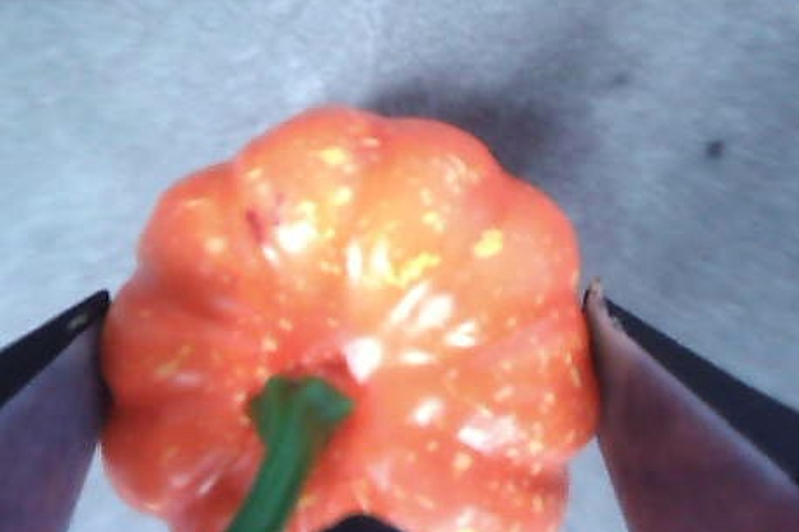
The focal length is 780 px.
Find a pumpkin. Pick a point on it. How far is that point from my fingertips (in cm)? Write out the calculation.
Where the fingertips would meet: pixel (348, 313), depth ≈ 13.4 cm
Pumpkin: pixel (351, 320), depth ≈ 10.5 cm
Forward = object depth − fingertip depth = 10.5 − 13.4 = -2.9 cm
Right of the fingertips ≈ 0.0 cm
Down from the fingertips ≈ -0.5 cm
Total distance = √(forward² + right² + down²) = √((-2.9)² + 0.0² + (-0.5)²) = 2.9 cm
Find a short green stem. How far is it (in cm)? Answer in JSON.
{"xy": [273, 468], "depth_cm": 9.0}
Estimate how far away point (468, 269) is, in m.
0.106
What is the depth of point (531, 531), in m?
0.104
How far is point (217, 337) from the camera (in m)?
0.108
